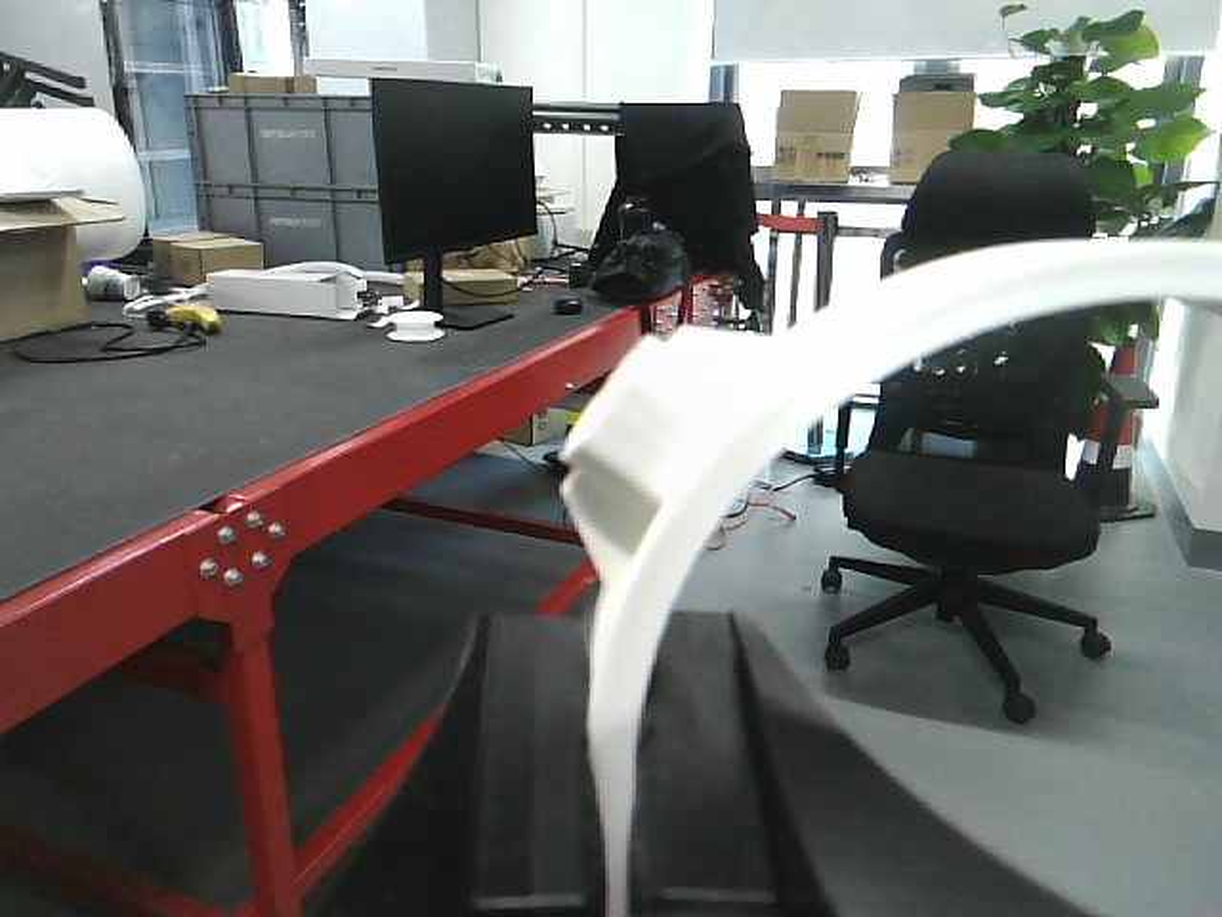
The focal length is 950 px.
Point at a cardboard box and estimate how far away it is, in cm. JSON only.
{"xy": [816, 119], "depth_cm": 295.9}
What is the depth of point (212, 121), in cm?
233.0
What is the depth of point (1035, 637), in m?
2.18
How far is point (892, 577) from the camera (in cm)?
226.8
